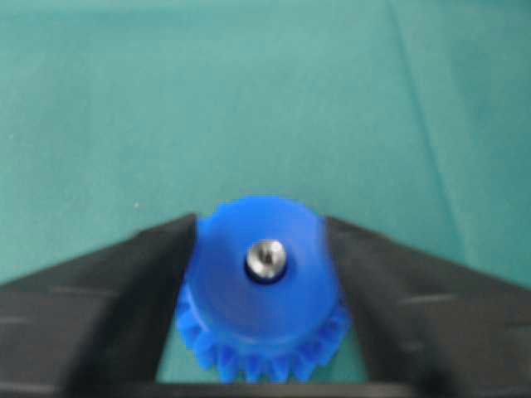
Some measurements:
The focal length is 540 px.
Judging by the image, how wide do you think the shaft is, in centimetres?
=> 1.3
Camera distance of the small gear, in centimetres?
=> 16.5
